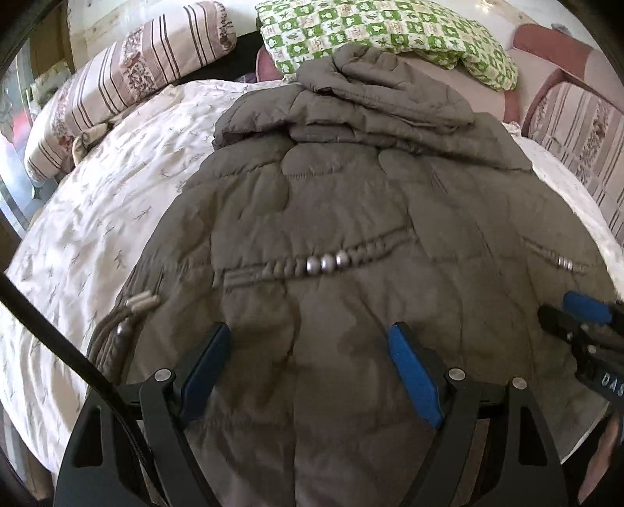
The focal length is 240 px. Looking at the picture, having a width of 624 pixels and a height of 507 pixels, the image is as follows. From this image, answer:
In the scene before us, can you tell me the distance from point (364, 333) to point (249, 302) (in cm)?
6.4

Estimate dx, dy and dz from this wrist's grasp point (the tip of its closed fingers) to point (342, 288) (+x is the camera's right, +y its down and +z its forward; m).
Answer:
(0.019, -0.018, 0.008)

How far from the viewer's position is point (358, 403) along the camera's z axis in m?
0.10

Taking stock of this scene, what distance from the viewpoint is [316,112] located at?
22.9 cm

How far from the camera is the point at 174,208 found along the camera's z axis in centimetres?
17.3

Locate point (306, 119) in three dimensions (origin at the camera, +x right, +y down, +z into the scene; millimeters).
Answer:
(-4, -156, 233)

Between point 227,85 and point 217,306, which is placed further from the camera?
point 227,85

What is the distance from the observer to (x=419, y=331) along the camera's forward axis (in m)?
0.12

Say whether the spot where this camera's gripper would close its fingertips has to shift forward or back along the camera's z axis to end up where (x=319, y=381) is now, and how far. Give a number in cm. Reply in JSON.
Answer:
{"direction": "back", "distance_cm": 2.4}

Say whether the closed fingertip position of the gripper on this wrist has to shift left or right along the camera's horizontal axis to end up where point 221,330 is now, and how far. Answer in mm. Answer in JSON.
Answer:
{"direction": "left", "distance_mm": 41}

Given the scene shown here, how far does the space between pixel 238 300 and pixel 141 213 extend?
0.19 metres

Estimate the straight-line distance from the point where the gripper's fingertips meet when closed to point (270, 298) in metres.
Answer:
0.03

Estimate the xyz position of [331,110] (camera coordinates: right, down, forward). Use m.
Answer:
(0.023, -0.166, 0.228)

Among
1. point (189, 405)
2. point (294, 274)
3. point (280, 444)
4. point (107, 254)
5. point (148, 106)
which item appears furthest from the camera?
point (148, 106)

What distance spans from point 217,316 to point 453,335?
0.430ft

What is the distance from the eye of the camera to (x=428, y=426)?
84mm

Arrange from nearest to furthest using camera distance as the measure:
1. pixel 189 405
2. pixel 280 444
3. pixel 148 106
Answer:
1. pixel 189 405
2. pixel 280 444
3. pixel 148 106

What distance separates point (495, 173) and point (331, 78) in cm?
24.1

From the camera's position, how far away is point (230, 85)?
450mm

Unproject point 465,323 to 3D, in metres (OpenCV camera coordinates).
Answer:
(0.089, 0.036, 0.114)

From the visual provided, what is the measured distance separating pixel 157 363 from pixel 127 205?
224mm

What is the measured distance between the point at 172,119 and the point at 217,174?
1.245 feet

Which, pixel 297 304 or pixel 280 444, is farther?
pixel 297 304

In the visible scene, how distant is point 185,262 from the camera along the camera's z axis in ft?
0.47

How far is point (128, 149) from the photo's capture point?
13.85 inches

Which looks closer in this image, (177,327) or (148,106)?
(177,327)

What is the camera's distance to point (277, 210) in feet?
0.58
